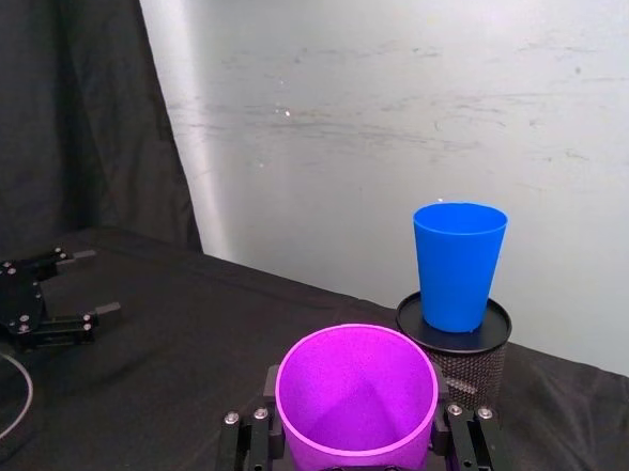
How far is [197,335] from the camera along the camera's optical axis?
47.6cm

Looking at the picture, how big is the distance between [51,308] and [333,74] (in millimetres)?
574

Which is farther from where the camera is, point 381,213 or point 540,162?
point 381,213

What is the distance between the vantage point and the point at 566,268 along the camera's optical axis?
0.647 metres

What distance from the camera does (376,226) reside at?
81.7 cm

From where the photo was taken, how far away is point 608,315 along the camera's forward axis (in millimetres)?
639

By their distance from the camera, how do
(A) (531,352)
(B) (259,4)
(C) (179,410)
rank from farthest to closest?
1. (B) (259,4)
2. (A) (531,352)
3. (C) (179,410)

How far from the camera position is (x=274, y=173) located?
913mm

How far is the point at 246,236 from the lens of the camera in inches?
40.93

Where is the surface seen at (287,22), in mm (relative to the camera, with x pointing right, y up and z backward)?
(-49, 386, -767)

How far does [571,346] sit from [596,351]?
3.5 centimetres

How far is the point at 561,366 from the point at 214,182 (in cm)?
83.6

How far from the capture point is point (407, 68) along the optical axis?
26.63 inches

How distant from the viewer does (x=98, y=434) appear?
354 mm

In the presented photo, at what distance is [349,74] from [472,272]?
555 mm

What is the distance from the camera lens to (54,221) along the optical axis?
79.7cm

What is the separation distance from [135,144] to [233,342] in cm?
59.4

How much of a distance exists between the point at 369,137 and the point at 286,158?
200 millimetres

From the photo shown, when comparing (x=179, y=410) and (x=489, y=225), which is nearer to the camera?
(x=489, y=225)

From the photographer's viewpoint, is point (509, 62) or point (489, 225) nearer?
point (489, 225)

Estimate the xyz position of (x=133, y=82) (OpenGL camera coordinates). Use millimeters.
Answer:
(-362, 306, -849)

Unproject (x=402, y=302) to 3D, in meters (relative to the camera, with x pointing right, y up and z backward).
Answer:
(0.071, -0.054, -0.338)

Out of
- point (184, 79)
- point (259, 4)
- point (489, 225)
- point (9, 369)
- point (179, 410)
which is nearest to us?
point (489, 225)
